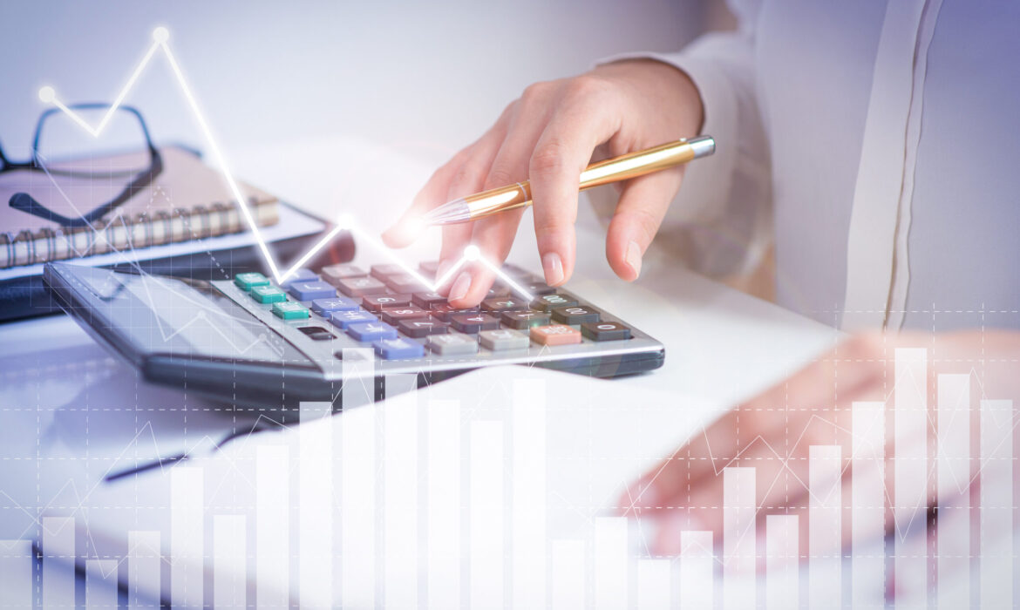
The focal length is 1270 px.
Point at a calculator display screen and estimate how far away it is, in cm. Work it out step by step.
Location: (186, 318)
Opposite edges: (82, 277), (310, 361)
Size in the image = √((310 - 82)² + (361 - 277)²) = 243 px
True size ≈ 8.3 cm
Distance = focal length · true size / size in the image = 1270 · 8.3 / 243 = 43.4 cm
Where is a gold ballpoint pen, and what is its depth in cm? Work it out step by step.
Location: (588, 180)
Opposite edges: (422, 220), (714, 142)
Size in the image = √((714 - 422)² + (220 - 142)²) = 302 px
True size ≈ 12.2 cm
Distance = focal length · true size / size in the image = 1270 · 12.2 / 302 = 51.3 cm
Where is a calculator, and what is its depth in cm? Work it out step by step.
Location: (335, 328)
Opposite edges: (64, 308), (661, 344)
Size in the image = √((661 - 64)² + (344 - 308)²) = 598 px
True size ≈ 20.9 cm
Distance = focal length · true size / size in the image = 1270 · 20.9 / 598 = 44.4 cm
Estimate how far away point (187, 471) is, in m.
0.390
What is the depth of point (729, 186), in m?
0.634
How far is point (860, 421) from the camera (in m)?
0.420
